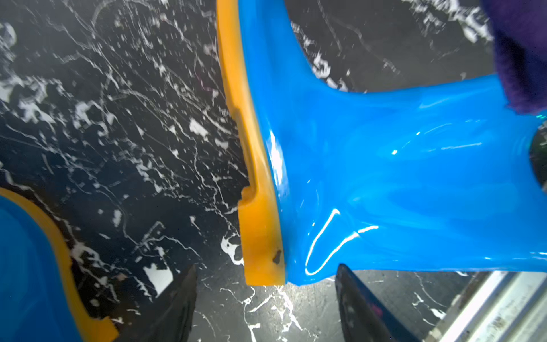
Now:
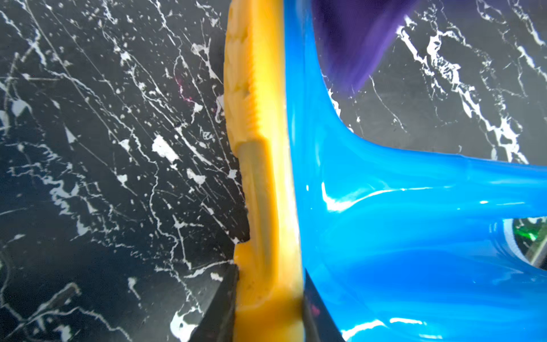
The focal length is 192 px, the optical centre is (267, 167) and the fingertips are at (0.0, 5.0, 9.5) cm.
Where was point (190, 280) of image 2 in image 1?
[229, 215]
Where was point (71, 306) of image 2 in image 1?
[161, 235]
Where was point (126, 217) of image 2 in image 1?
[182, 177]
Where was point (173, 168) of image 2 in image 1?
[206, 141]
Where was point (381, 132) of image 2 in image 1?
[373, 78]
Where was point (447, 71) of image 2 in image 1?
[441, 1]
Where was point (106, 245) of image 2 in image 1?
[174, 197]
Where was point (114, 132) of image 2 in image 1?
[165, 123]
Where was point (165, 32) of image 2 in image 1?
[184, 44]
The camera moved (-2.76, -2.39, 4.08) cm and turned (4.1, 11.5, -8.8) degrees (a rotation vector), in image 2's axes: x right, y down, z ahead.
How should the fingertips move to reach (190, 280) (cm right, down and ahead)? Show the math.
Same point in image 1: (229, 215)
Lens distortion: small
With the camera's turn undone = (229, 215) rotated by (-4.1, -11.5, 8.8) degrees = (177, 224)
Disparity in y = 224 - 280 = -56 px
Pixels from centre = 224 - 167 = 57 px
Depth = (focal length * move down - pixels from centre * move ahead) / disparity = (192 * (-2.39) - 57 * 4.08) / (-56) = (-458.88 - 232.56) / (-56) = -691.44 / (-56) = 12.3 cm
Right of the camera ≈ -5.0 cm
Down from the camera ≈ 6.8 cm
From the fingertips = (right, down, depth) - fingertips = (-5.0, 6.8, 12.3) - (0.0, 5.0, 9.5) = (-5.0, 1.8, 2.8) cm
Between the fingers? no
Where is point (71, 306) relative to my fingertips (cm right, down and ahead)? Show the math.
Same point in image 1: (161, 235)
Lens distortion: small
With the camera's turn undone = (161, 235) rotated by (-4.1, -11.5, 8.8) degrees = (87, 239)
Disparity in y = 239 - 306 = -67 px
Pixels from centre = 239 - 167 = 72 px
Depth = (focal length * move down - pixels from centre * move ahead) / disparity = (192 * (-2.39) - 72 * 4.08) / (-67) = (-458.88 - 293.76) / (-67) = -752.64 / (-67) = 11.2 cm
Right of the camera ≈ -11.5 cm
Down from the camera ≈ 7.7 cm
From the fingertips = (right, down, depth) - fingertips = (-11.5, 7.7, 11.2) - (0.0, 5.0, 9.5) = (-11.5, 2.7, 1.7) cm
Between the fingers? no
